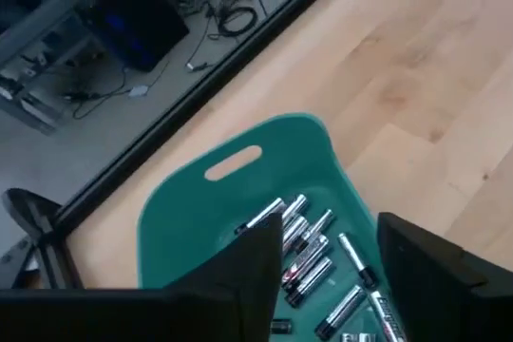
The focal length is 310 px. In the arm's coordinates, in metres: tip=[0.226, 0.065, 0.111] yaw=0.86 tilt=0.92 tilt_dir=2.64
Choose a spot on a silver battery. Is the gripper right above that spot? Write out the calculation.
Silver battery: pixel (380, 303)
Going straight down, the gripper lands at: (365, 289)
Offset right in the picture ≈ 0.009 m
Offset up in the picture ≈ -0.011 m
Picture right, in the arm's axes = (cos(yaw), sin(yaw)) = (cos(0.86), sin(0.86)) = (0.652, 0.758)
Picture up, in the arm's axes = (-sin(yaw), cos(yaw)) = (-0.758, 0.652)
Move = offset right × picture right + offset up × picture up = 0.009 × (0.652, 0.758) + (-0.011) × (-0.758, 0.652) = (0.014, 0.000) m
New position = tip + move = (0.226, 0.065) + (0.014, 0.000) = (0.240, 0.065) m
Distance to move = √(0.014² + 0.000²) = 0.014 m
Lined up (within 0.02 m)? 0.014 < 0.02, so yes
